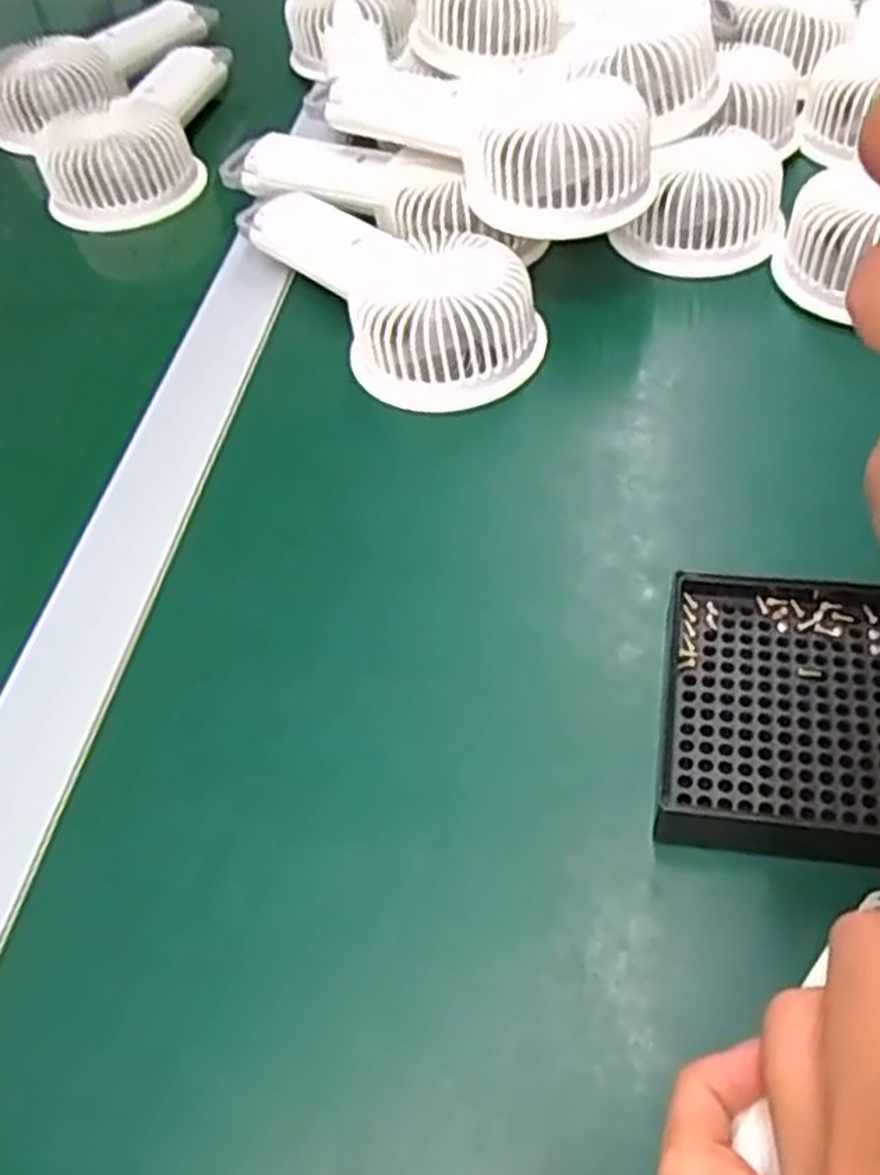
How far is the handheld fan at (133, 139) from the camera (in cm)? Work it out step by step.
Endpoints: (39, 171), (232, 57)
Physical size ≈ 13.7 cm
Size in pixels = √((232 - 39)² + (171 - 57)²) = 224 px
Focal length ≈ 910 px
Distance = focal length · physical size / size in pixels = 910 · 13.7 / 224 = 55.7 cm
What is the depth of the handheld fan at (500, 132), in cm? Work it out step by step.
Endpoints: (325, 117), (650, 121)
Physical size ≈ 15.9 cm
Size in pixels = √((650 - 325)² + (121 - 117)²) = 325 px
Distance = focal length · physical size / size in pixels = 910 · 15.9 / 325 = 44.5 cm
